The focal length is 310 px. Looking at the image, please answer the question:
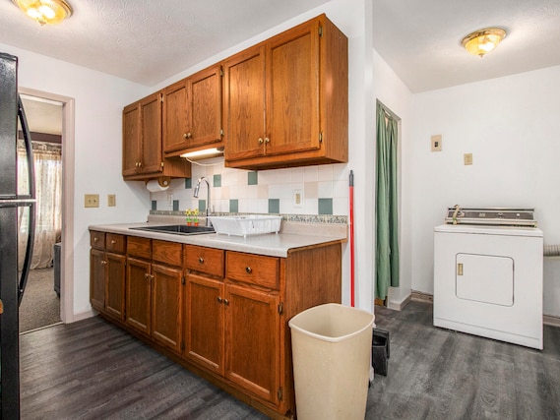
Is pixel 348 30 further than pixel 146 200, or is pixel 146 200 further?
pixel 146 200

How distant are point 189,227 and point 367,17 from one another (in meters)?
2.14

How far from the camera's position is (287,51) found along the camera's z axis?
73.1 inches

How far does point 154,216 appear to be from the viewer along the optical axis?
11.2 feet

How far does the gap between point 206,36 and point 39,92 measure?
5.17 ft

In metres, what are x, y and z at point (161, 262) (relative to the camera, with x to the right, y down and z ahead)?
(-0.82, 0.36, 2.12)

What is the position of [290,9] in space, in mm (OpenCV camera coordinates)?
(72, -1345, 2064)

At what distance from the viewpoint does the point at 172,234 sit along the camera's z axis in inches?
81.8

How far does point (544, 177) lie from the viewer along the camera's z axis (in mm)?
2932

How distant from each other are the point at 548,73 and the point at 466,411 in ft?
10.0

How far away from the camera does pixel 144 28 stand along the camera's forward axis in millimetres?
2263

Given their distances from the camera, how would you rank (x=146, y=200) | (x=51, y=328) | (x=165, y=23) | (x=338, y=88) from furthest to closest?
1. (x=146, y=200)
2. (x=51, y=328)
3. (x=165, y=23)
4. (x=338, y=88)

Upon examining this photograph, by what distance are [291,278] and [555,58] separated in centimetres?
313

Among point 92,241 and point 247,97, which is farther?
point 92,241

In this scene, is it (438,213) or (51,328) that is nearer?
(51,328)

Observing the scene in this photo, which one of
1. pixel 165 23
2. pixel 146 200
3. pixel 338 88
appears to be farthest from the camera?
pixel 146 200

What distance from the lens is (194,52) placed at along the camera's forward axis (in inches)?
105

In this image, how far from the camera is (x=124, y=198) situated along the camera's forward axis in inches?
128

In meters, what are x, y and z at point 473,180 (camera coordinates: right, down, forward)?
(2.04, -0.31, 3.27)

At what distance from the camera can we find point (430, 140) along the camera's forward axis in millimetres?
3536

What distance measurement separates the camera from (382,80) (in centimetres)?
284

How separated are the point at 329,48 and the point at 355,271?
131 centimetres

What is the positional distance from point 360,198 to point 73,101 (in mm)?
2787
